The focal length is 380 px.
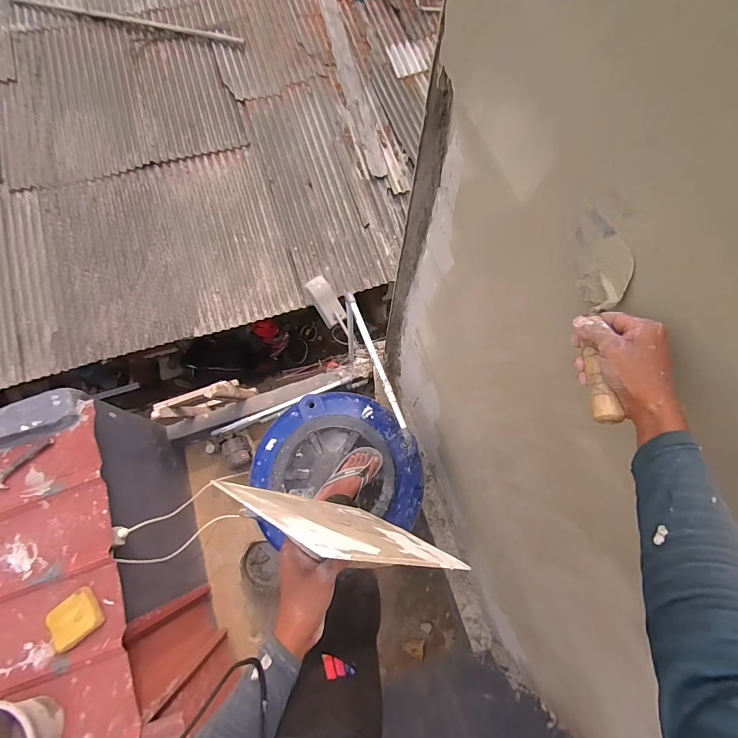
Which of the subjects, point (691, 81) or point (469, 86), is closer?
point (691, 81)

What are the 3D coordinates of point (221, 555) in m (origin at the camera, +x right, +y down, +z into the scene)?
(-0.755, 0.953, 1.954)

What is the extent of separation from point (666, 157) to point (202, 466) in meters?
2.215

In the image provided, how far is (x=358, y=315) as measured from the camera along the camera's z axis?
1497 mm

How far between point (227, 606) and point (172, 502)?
689mm

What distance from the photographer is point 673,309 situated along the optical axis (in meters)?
0.424

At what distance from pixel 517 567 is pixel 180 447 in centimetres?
171.8

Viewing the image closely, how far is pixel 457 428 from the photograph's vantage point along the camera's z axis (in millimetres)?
1292

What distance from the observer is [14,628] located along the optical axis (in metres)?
1.207

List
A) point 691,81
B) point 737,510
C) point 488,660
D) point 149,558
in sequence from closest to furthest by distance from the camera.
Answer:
point 691,81 < point 737,510 < point 149,558 < point 488,660

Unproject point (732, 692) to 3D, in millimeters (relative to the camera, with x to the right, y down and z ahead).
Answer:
(250, 223, 263)

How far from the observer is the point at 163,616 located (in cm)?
149.3

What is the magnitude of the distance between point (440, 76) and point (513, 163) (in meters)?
0.281

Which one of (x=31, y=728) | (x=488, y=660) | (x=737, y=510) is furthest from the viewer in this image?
(x=488, y=660)

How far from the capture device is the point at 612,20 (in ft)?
1.282

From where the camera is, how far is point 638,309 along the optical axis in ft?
1.515

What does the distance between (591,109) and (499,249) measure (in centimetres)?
28.7

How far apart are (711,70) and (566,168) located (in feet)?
0.636

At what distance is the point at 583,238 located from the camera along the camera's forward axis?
1.677ft

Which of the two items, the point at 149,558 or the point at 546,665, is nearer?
the point at 546,665

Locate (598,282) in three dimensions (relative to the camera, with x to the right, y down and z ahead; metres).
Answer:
(0.298, -0.112, 0.495)

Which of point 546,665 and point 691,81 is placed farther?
point 546,665

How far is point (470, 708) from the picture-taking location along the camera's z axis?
4.471ft
